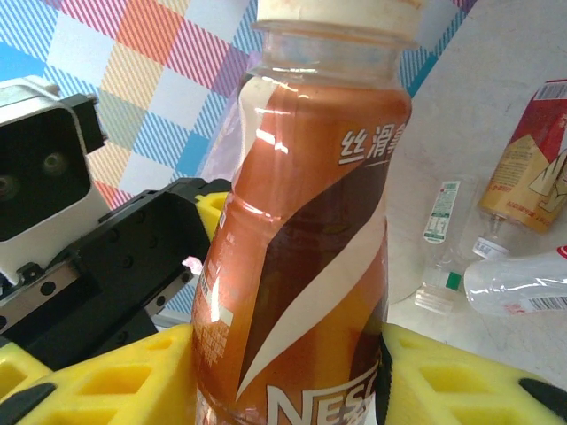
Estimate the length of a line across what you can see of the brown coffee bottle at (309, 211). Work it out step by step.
True size ~ 3.6 cm
Endpoints: (226, 202), (386, 221)
Apparent size = sqrt((386 - 226)**2 + (221 - 202)**2) = 161 px
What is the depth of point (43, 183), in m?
0.13
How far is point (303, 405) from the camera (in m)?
0.08
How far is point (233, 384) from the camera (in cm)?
7.8
